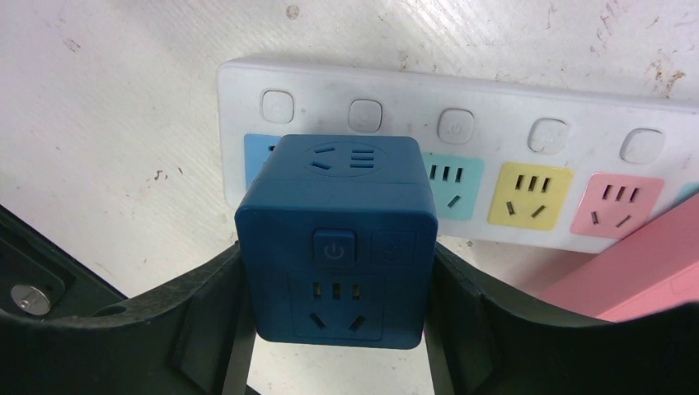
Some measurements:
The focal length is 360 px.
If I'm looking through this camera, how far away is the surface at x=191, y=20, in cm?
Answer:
roughly 18.5 centimeters
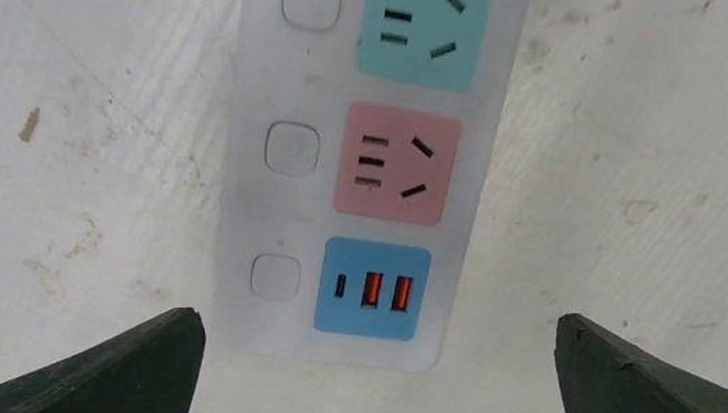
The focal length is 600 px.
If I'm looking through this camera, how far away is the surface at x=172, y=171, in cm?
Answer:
roughly 21.0 centimeters
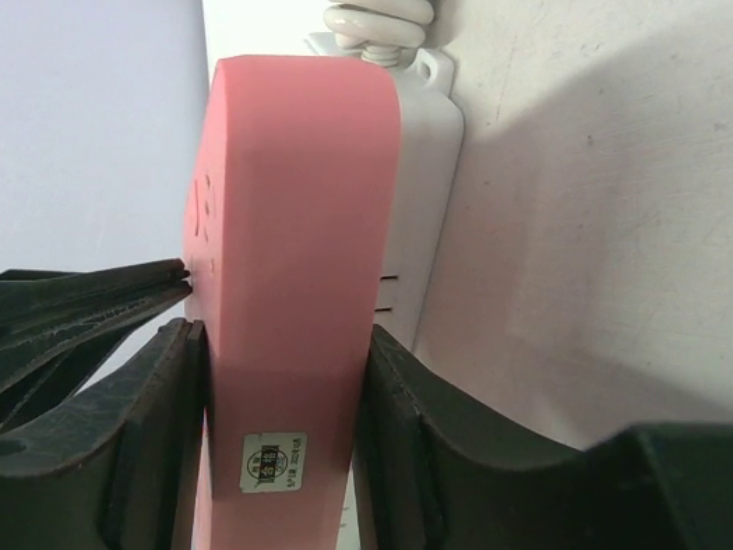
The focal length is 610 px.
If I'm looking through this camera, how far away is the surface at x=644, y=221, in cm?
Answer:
roughly 11.5 centimeters
